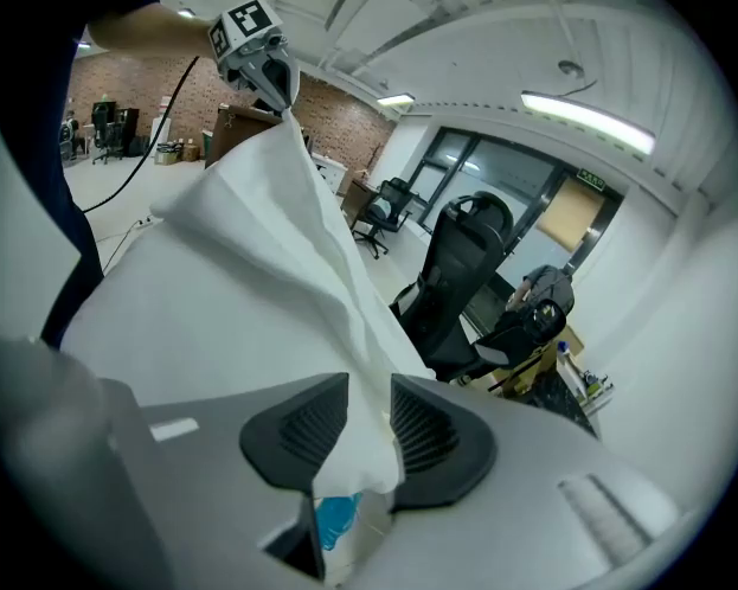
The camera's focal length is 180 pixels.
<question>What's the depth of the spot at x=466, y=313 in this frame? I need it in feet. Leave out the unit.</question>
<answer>8.3</answer>
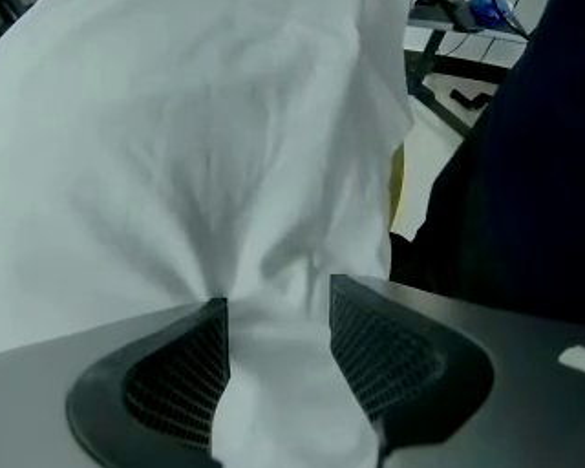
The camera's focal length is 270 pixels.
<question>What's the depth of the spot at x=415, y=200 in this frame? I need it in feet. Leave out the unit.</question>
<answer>3.5</answer>
